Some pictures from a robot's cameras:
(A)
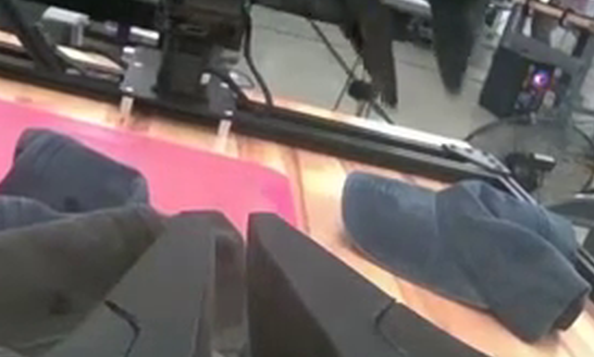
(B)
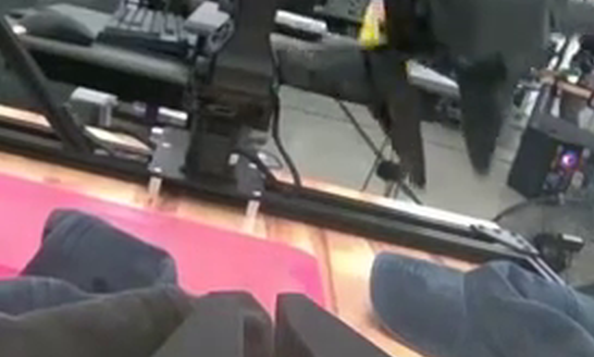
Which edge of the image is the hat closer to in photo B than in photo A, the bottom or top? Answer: bottom
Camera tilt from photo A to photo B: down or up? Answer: up
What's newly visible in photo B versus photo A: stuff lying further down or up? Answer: up
